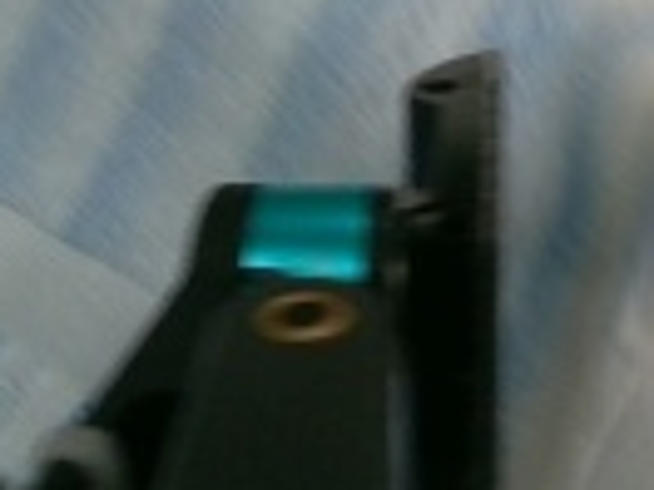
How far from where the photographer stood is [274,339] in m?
0.066

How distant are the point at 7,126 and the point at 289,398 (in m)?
0.098

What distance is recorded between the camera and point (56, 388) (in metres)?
0.139

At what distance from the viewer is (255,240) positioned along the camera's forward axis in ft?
0.252

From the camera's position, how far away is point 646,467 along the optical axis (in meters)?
0.125

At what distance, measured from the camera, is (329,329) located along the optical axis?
0.067 meters

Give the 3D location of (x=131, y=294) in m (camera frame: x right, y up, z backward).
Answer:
(-0.023, -0.005, -0.134)

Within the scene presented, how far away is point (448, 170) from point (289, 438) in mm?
27

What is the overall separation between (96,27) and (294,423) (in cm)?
8.6

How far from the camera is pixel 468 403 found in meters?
0.077

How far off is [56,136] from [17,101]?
1.1 centimetres

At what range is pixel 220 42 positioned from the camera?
119mm

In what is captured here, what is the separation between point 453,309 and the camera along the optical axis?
2.96 inches

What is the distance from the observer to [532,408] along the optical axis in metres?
0.113

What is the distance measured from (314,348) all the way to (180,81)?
65 mm

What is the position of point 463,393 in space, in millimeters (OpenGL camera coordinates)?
(10, -10, -77)

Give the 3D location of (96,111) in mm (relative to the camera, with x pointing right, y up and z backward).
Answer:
(-27, 16, -133)
